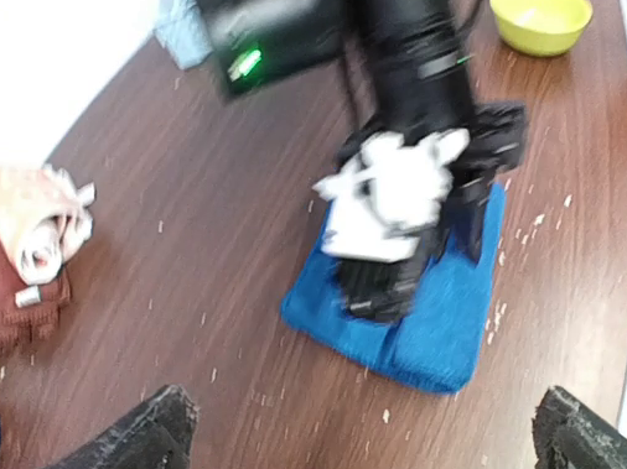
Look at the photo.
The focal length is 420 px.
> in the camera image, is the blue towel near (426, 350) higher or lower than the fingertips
Higher
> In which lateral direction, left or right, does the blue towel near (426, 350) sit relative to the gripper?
Right
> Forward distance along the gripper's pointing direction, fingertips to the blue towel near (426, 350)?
Approx. 4.3 inches
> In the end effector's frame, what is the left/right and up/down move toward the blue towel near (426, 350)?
Right by 1.5 inches; down by 3.4 inches
